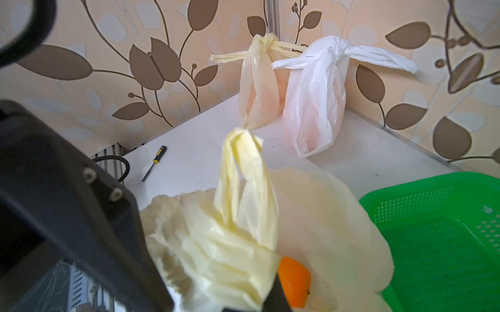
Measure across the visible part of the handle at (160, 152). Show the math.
Actual span ~ 6.0 cm
Edge pixels: (155, 162), (165, 146)
Apparent span = sqrt((165 - 155)**2 + (162 - 146)**2) = 19 px
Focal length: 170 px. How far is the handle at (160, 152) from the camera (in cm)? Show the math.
Depth = focal length * actual span / apparent span = 170 * 6.0 / 19 = 53.7 cm
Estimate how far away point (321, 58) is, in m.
0.390
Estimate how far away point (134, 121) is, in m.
0.658
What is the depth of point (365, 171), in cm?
43.3
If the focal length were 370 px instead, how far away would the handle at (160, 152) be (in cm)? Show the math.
Depth = focal length * actual span / apparent span = 370 * 6.0 / 19 = 116.8 cm
